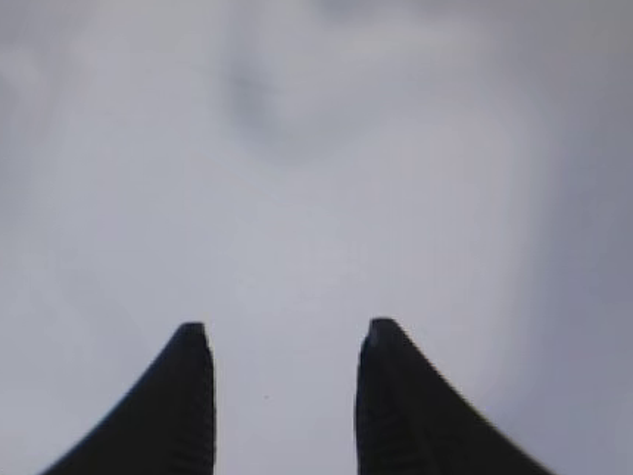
As for the spot at [596, 93] and the spot at [47, 347], the farther away is the spot at [47, 347].
As for the spot at [3, 83] and the spot at [58, 446], the farther away is the spot at [58, 446].
The spot at [83, 168] appears at a camera distance of 286 millimeters.
Looking through the camera, the spot at [8, 228] is about 297 millimeters away.
The vector from the spot at [47, 347] to the spot at [58, 446] has a length of 47 millimeters.
The range from the camera to the spot at [513, 56] is 260 millimeters.
